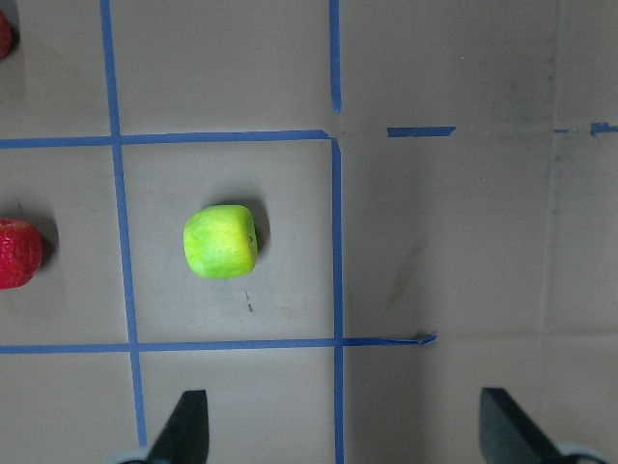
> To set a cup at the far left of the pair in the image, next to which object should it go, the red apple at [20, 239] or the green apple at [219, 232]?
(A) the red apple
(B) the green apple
(A) the red apple
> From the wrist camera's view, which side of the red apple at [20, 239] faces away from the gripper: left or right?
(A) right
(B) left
(B) left
